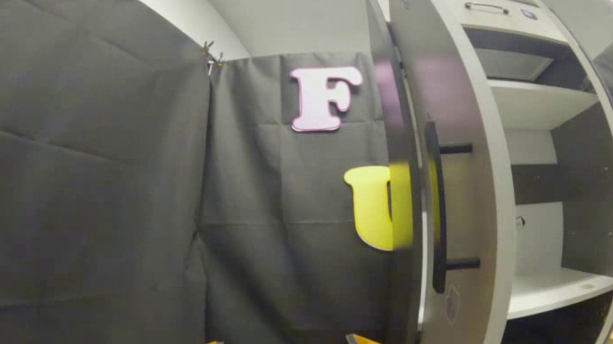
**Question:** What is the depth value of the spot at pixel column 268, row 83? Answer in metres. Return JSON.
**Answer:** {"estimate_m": 1.192}

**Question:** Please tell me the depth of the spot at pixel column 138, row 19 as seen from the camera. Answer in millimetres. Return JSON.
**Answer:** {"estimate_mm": 777}

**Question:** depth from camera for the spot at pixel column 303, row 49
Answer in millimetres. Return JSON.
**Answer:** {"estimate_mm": 2964}

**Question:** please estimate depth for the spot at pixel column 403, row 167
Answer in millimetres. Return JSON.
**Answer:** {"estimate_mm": 517}

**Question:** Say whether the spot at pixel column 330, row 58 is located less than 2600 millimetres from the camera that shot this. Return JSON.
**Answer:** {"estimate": true}

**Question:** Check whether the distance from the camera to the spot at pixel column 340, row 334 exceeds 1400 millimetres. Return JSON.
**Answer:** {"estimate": false}

